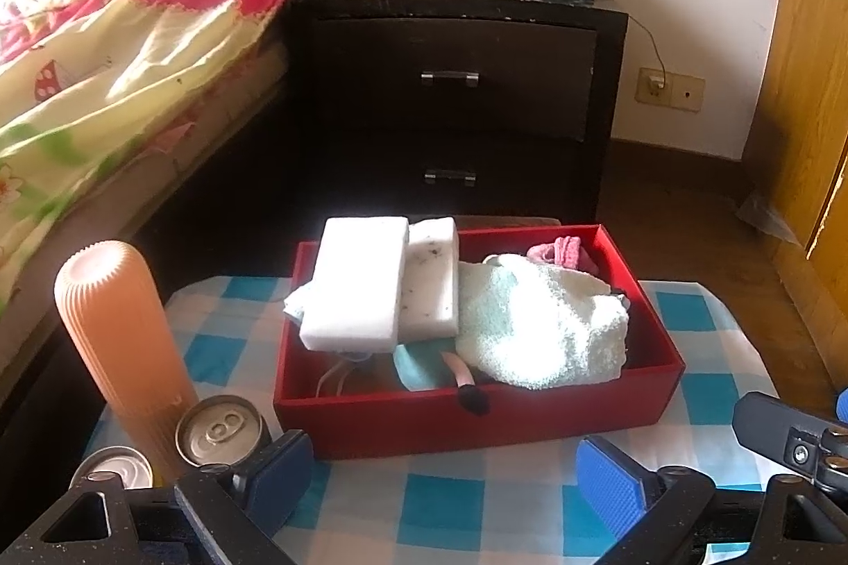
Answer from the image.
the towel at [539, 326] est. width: 107 mm
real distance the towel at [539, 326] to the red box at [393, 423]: 113 mm
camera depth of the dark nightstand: 763 mm
